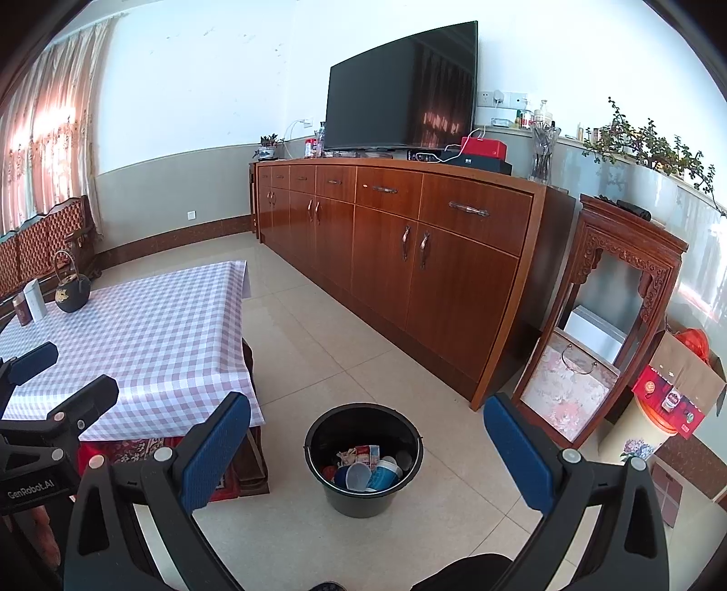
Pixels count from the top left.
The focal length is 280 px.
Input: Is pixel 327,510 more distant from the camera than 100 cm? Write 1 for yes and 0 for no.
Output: 0
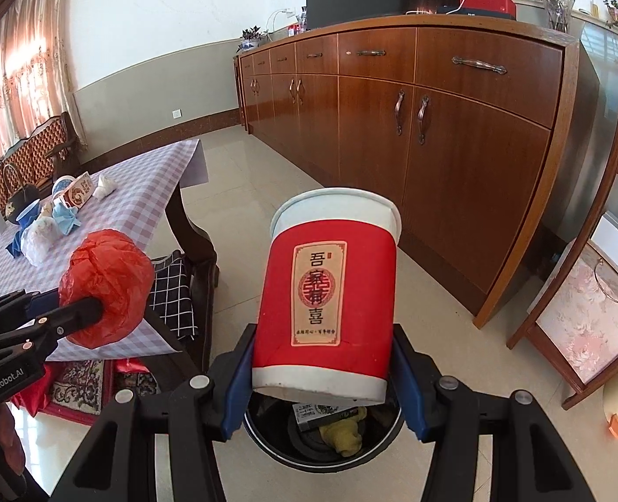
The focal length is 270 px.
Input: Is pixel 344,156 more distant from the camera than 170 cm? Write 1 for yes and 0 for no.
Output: 0
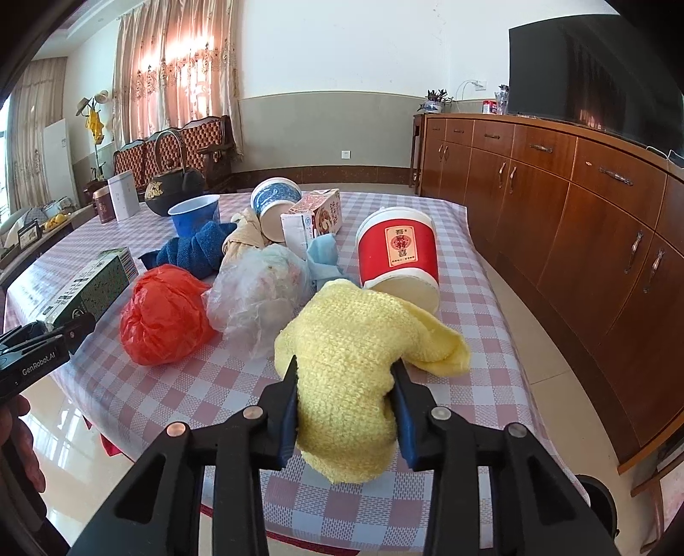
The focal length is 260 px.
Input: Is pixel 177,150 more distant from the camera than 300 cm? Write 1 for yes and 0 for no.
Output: 0
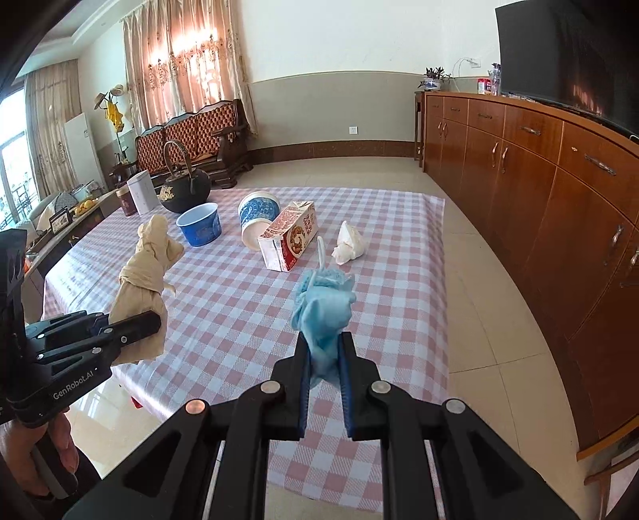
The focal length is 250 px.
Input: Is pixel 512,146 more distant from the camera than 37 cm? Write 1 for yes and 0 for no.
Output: 1
